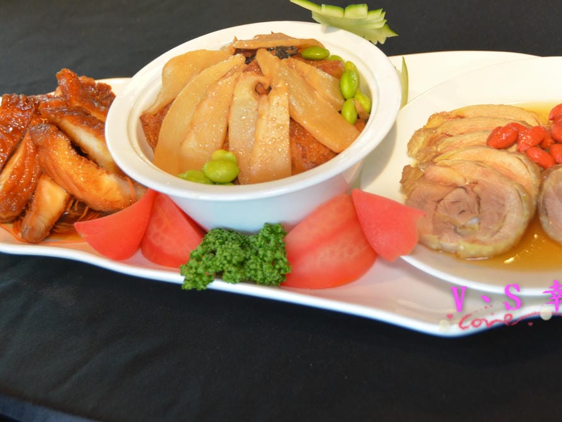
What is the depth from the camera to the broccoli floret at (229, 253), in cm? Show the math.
Edge pixels: (180, 267), (289, 262)
Actual span across the view ≈ 5.4 cm
Span in pixels = √((289 - 180)² + (267 - 262)²) = 109 px
Focal length ≈ 1460 px
Depth = focal length · actual span / span in pixels = 1460 · 5.4 / 109 = 72.3 cm
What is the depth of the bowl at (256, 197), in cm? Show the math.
Edge pixels: (105, 121), (395, 121)
Actual span across the view ≈ 15.6 cm
Span in pixels = 395 - 105 = 290 px
Depth = focal length · actual span / span in pixels = 1460 · 15.6 / 290 = 78.5 cm
